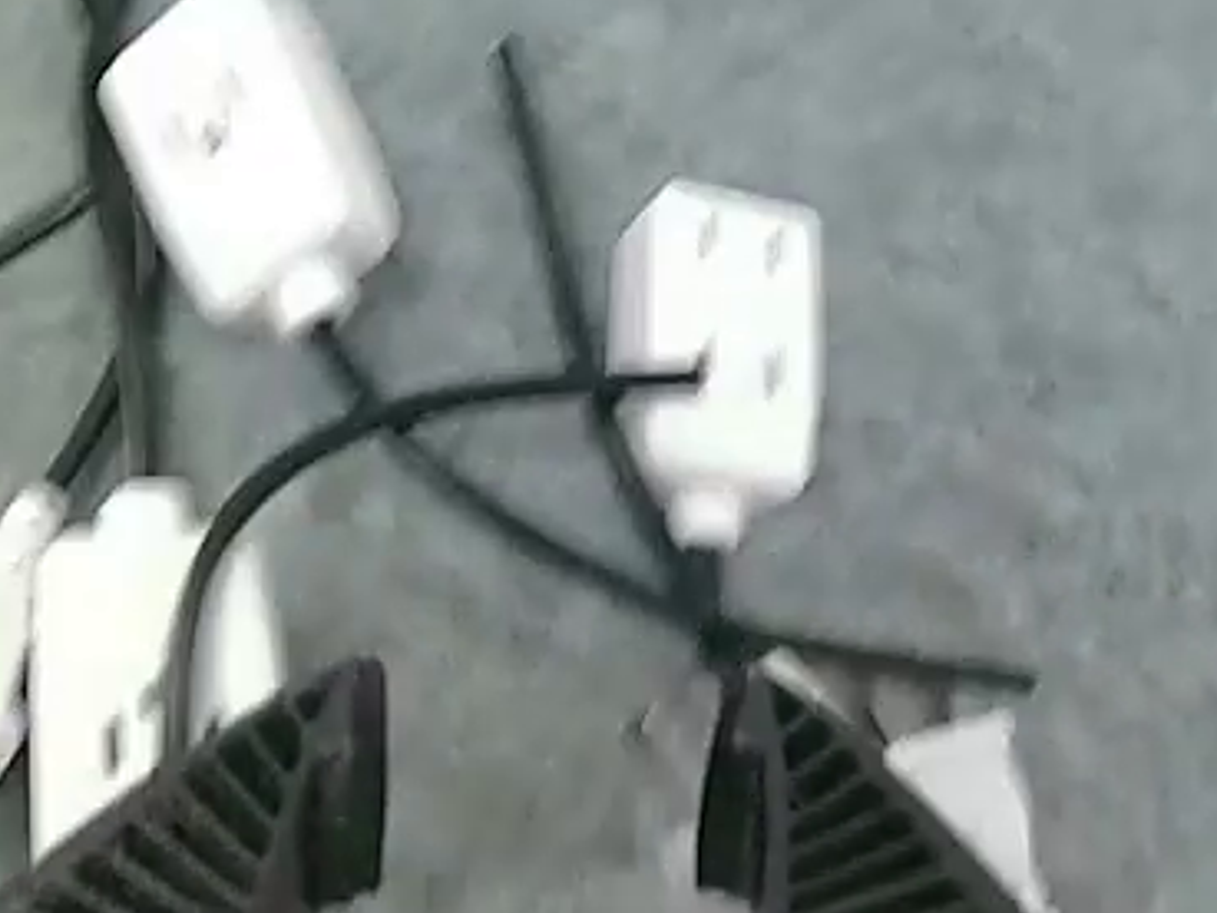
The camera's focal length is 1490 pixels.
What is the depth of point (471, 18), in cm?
28.7
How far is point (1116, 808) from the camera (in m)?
0.236
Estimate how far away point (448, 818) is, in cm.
20.2
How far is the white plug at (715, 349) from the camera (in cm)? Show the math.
True span ≈ 6.0 cm
Opposite edges: (715, 186), (715, 547)
Span in the image = 547 - 186 = 361 px
Depth = focal length · true span / span in the image = 1490 · 6.0 / 361 = 24.8 cm
